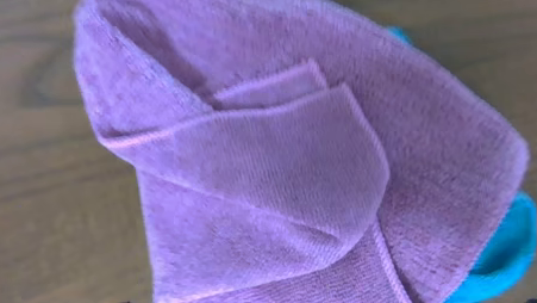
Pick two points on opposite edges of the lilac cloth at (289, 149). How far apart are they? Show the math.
Real size ≈ 21.4 cm
Edge pixels: (98, 138), (527, 163)
Apparent size = √((527 - 98)² + (163 - 138)²) = 430 px
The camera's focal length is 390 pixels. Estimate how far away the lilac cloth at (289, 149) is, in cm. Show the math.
Distance = focal length × real size / apparent size = 390 × 21.4 / 430 = 19.4 cm
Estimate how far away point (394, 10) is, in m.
0.239
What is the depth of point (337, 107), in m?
0.196
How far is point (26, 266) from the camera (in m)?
0.218
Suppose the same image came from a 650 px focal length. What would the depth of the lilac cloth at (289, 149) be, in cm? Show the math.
Distance = focal length × real size / apparent size = 650 × 21.4 / 430 = 32.3 cm
